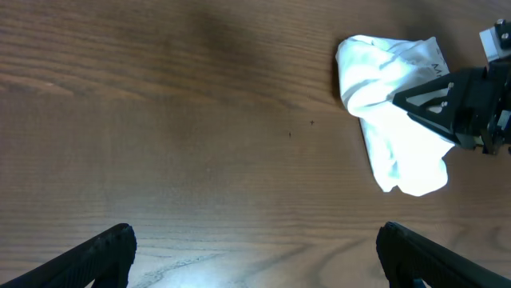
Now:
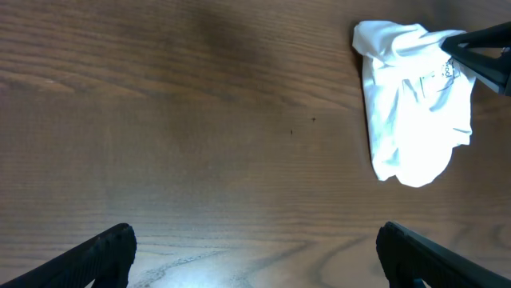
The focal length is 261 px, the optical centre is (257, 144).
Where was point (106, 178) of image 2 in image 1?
[105, 181]
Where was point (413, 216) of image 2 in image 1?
[412, 218]
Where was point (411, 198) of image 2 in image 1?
[409, 200]
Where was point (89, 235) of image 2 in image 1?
[88, 238]
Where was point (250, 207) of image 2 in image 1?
[248, 210]
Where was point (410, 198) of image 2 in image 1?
[409, 200]
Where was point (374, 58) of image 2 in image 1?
moved
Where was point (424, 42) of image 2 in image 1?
moved
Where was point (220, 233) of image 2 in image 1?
[219, 235]
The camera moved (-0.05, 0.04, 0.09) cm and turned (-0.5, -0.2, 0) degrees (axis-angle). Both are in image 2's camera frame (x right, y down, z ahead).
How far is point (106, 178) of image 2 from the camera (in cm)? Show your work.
Match in image 1: (105, 181)
Lens distortion: small
With the camera's turn undone = (105, 181) rotated by (0.5, 0.2, 0) degrees = (106, 179)
Parallax in y = 179 - 178 = 1 px, too small to triangulate
Depth ≈ 28.1 cm
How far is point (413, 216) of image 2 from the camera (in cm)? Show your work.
Match in image 1: (412, 218)
Lens distortion: small
With the camera's turn undone = (412, 218) rotated by (0.5, 0.2, 0) degrees = (413, 216)
Parallax in x = 413 - 413 = 0 px, too small to triangulate
Depth ≈ 38.6 cm
